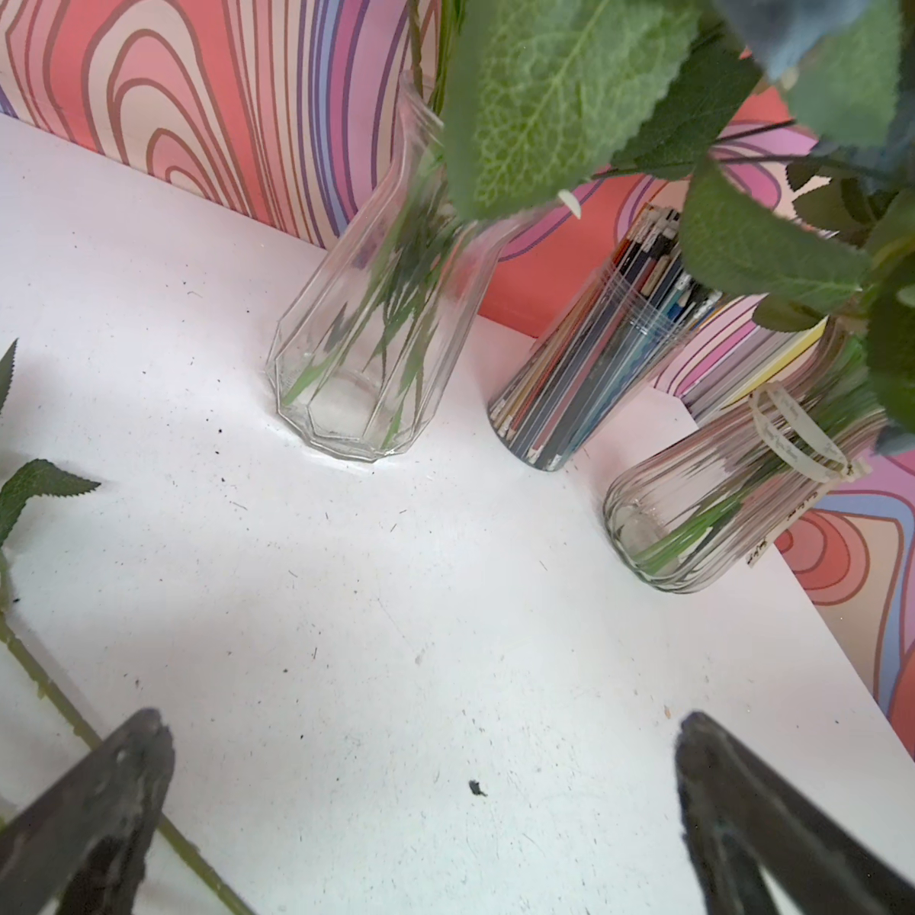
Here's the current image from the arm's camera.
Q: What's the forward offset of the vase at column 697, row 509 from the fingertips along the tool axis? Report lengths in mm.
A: Only counting the approach direction, the vase at column 697, row 509 is forward of the fingertip plane by 249 millimeters.
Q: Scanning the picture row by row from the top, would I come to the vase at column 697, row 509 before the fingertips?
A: Yes.
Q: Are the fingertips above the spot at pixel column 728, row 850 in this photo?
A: Yes.
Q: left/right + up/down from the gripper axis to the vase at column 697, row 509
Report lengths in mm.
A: To center the vase at column 697, row 509 on the tool axis, the gripper moves 205 millimeters right and 115 millimeters down.
